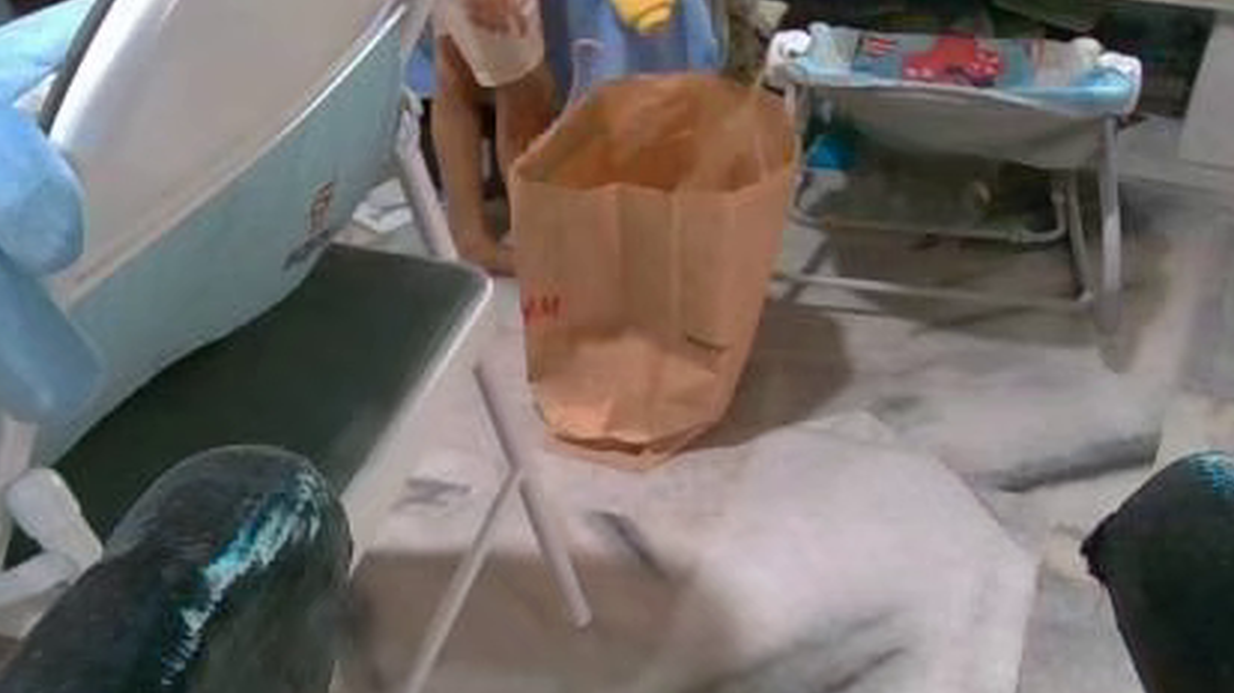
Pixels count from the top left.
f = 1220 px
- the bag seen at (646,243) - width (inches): 11
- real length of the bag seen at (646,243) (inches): 16
